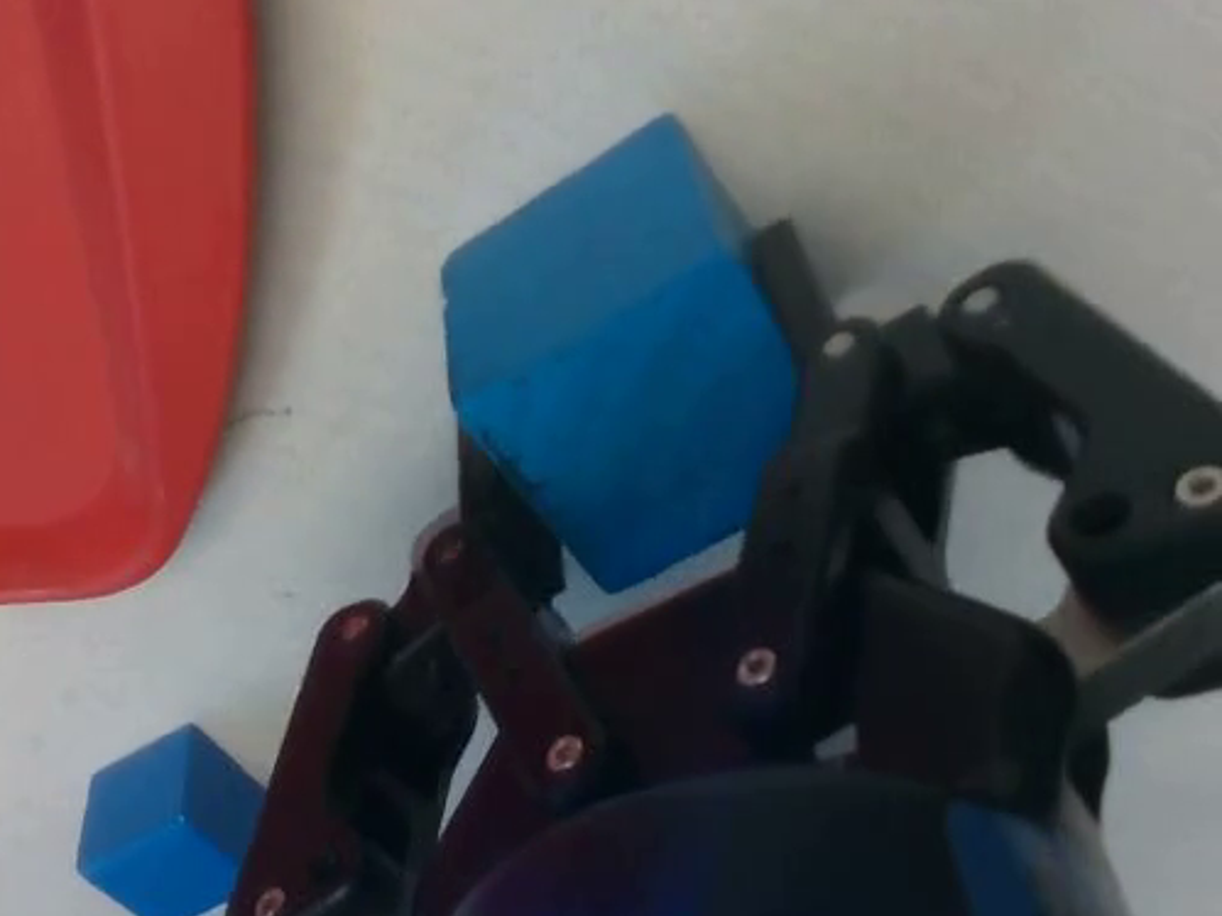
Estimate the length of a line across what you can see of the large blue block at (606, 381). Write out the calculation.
Actual span ≈ 4.7 cm
Edges: (493, 456), (754, 286)
Span in pixels = sqrt((754 - 493)^2 + (456 - 286)^2) = 311 px
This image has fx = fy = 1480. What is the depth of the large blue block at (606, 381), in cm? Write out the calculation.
Depth = focal length * actual span / span in pixels = 1480 * 4.7 / 311 = 22.4 cm
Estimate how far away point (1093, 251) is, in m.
0.27
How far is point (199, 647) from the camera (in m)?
0.32
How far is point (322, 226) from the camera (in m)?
0.26
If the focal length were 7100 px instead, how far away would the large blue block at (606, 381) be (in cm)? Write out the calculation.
Depth = focal length * actual span / span in pixels = 7100 * 4.7 / 311 = 107.3 cm
